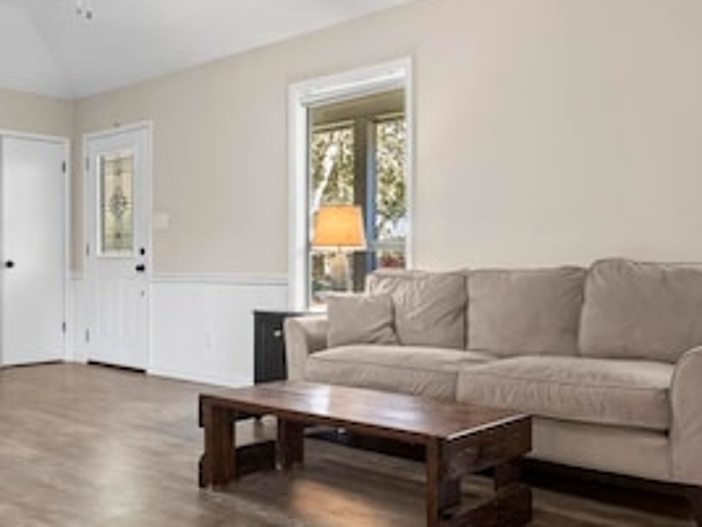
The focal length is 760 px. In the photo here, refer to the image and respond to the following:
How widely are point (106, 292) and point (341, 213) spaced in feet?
10.3

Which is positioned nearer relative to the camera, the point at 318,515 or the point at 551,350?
the point at 318,515

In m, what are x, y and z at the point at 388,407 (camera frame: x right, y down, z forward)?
(0.13, 0.55, 2.97)

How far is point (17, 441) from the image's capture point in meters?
3.79

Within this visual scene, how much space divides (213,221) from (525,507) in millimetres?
3646

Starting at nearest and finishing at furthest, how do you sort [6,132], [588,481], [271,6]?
[588,481] → [271,6] → [6,132]

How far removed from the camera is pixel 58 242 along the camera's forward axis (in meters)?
6.98

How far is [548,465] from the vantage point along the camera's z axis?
3604 mm

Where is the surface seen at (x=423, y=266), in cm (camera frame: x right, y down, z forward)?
(41, 1, 477)

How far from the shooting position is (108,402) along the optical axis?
4.90 meters

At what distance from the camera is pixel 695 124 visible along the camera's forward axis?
3.82 m

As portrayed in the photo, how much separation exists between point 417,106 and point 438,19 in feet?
1.70

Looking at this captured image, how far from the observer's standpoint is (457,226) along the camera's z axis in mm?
4624

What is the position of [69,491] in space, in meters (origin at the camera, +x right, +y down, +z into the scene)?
(-1.16, 0.93, 3.00)

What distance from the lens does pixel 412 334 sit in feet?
14.0

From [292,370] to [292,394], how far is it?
1.05 m

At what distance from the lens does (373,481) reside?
11.1 feet

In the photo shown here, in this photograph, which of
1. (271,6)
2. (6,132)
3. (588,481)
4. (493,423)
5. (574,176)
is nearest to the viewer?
(493,423)

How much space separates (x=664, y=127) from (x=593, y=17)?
2.26 ft

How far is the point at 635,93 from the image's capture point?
399 cm

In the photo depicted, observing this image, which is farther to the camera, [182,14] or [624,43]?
[182,14]

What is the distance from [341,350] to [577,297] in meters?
1.18

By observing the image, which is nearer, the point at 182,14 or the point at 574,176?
the point at 574,176
